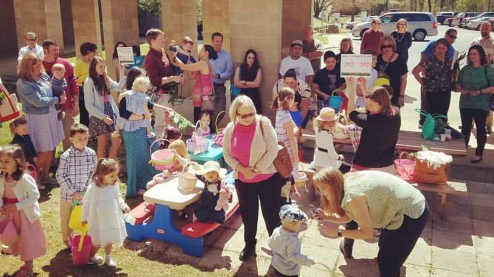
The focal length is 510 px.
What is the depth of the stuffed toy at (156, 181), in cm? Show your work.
Edges: (146, 185), (170, 172)
Actual size ≈ 33.0 cm
Apparent size = sqrt((170 - 146)^2 + (185 - 172)^2) = 27 px
Distance from the camera = focal length * actual size / apparent size = 510 * 33.0 / 27 = 623.3 cm
